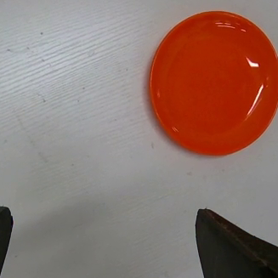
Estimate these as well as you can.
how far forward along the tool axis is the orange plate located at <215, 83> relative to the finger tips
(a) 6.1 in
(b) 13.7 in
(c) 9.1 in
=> c
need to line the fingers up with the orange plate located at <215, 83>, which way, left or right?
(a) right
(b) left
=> a
